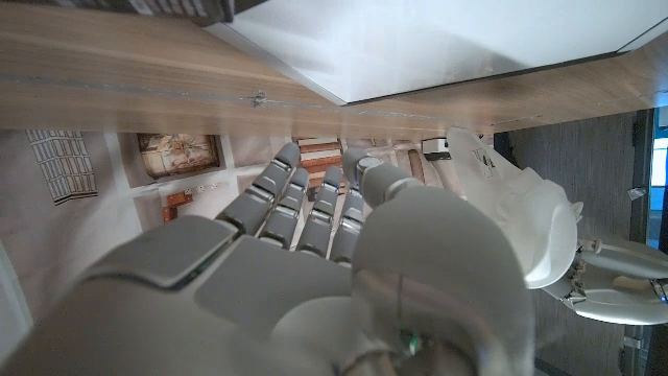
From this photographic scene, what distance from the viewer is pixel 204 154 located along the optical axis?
507mm

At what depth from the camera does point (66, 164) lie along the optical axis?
408 mm

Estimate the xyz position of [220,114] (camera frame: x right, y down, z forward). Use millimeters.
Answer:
(-181, -116, 357)

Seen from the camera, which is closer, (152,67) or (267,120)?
(152,67)

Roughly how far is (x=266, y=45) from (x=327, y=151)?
0.486 meters

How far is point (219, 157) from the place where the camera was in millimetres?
521

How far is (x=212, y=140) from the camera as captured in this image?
514mm

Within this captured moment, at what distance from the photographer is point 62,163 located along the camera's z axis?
0.406 metres

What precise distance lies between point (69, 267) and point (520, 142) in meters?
2.089

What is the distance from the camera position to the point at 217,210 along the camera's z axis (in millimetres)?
524

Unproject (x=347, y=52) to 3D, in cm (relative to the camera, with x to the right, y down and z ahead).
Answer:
(0.7, -10.7, 18.7)

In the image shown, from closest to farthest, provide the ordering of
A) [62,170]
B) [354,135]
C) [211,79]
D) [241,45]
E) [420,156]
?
1. [241,45]
2. [211,79]
3. [62,170]
4. [354,135]
5. [420,156]

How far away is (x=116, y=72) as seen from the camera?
0.672 ft

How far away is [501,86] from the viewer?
30.7cm

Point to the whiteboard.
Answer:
(438, 42)

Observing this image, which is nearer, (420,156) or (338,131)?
(338,131)

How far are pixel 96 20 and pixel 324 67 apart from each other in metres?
0.150

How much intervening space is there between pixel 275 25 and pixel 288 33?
12 millimetres
